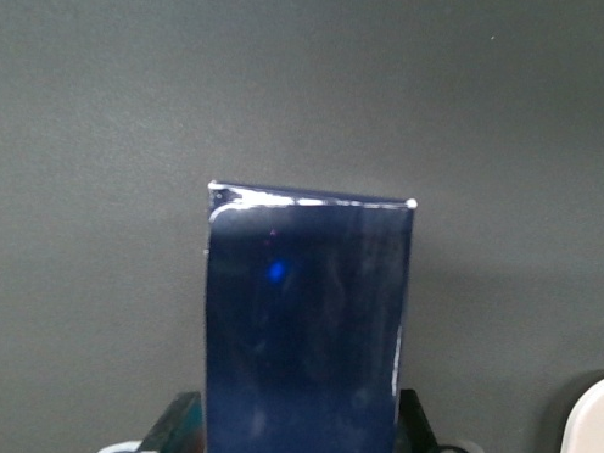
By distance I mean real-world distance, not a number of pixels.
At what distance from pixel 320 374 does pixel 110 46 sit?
180 millimetres

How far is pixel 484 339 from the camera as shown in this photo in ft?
0.710

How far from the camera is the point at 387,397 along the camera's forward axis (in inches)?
4.07

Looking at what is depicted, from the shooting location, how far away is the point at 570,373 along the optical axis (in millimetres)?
217

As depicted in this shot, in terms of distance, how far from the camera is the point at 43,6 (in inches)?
8.43

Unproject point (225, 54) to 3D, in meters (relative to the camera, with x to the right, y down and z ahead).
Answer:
(-0.033, -0.076, 0.215)

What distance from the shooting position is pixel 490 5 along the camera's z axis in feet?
0.708

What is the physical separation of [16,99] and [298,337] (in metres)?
0.184

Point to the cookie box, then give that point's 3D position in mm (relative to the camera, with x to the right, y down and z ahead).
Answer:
(302, 354), at (0, 28, 103)

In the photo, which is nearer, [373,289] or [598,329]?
[373,289]

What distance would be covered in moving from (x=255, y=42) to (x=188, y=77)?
3.4 centimetres

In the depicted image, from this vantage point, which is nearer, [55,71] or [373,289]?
[373,289]

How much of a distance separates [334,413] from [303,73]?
0.516 ft

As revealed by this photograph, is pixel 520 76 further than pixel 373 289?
Yes

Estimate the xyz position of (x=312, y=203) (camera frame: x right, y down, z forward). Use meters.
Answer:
(0.002, -0.005, 0.102)

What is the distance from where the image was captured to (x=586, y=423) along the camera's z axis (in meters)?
0.211

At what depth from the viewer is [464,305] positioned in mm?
216

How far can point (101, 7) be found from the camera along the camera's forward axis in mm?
215
